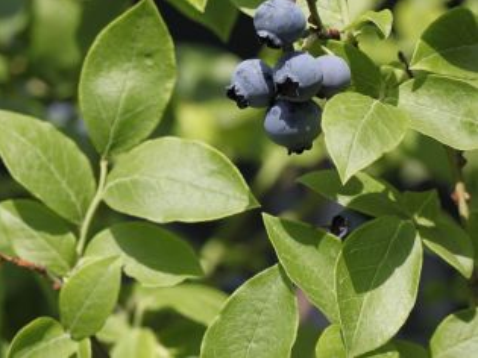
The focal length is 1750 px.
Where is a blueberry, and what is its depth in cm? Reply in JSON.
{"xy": [293, 125], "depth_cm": 40.7}
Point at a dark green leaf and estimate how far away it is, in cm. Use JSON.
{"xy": [128, 79], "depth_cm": 44.2}
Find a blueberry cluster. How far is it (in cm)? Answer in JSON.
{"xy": [287, 78], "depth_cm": 39.8}
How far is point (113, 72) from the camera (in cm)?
44.2
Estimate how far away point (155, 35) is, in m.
0.437
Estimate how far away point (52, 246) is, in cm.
44.4
